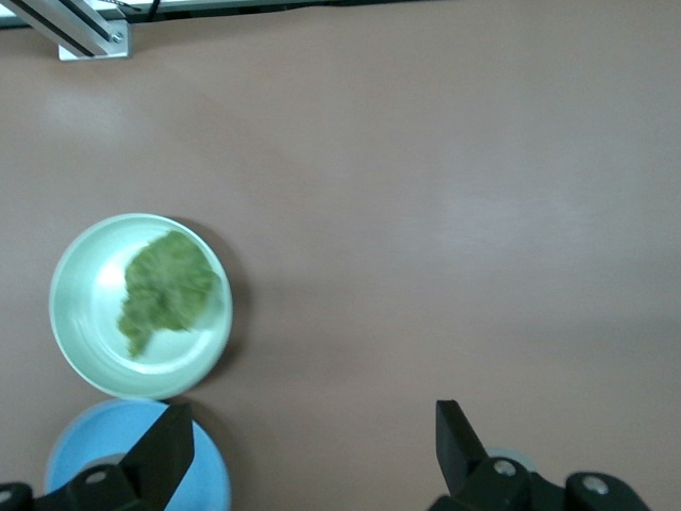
If the lettuce is the target, is a leftward correction in the camera view the wrong move?
Options: no | yes

no

Suppose the picture is shown in a mirror. Does the lettuce then appear on the left?
Options: no | yes

no

